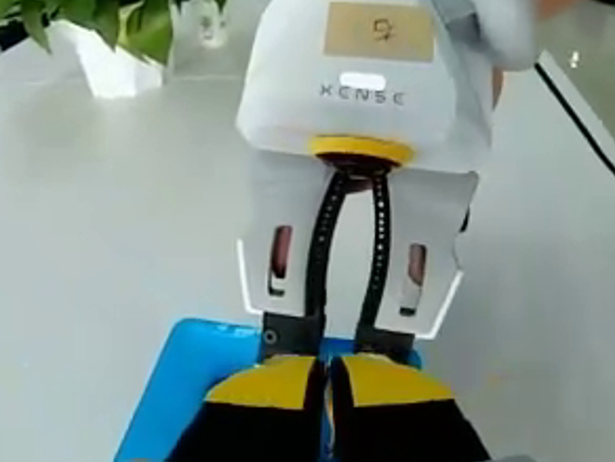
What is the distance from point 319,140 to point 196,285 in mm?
224

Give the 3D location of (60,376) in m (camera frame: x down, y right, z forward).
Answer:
(0.101, -0.159, 0.248)

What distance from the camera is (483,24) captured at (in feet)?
0.32

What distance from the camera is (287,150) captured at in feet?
0.41

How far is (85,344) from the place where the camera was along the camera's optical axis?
10.53 inches

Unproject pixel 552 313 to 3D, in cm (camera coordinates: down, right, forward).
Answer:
(6.0, 16.1, 26.1)

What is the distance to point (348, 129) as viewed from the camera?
9.8 cm

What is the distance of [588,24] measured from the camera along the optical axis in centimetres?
299.4

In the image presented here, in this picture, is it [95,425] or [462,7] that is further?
[95,425]

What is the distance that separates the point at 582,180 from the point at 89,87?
66.1 centimetres

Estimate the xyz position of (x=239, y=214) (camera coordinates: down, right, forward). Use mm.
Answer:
(-13, -56, 362)

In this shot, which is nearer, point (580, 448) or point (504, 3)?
point (504, 3)

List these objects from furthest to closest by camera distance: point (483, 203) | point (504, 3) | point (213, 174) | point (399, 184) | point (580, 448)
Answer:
point (213, 174) > point (483, 203) > point (580, 448) > point (399, 184) > point (504, 3)

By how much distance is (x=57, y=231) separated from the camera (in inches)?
13.95

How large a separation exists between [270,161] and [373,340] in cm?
7.7

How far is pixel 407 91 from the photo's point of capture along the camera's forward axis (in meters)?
0.09

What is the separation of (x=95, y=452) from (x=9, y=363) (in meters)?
0.10

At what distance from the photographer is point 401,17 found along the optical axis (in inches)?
3.63

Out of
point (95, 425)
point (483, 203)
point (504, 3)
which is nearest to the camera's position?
point (504, 3)

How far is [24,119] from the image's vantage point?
0.54 meters

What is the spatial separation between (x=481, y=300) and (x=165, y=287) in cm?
21.6

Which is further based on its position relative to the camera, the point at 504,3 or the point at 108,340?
the point at 108,340

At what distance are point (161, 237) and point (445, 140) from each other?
0.29 m
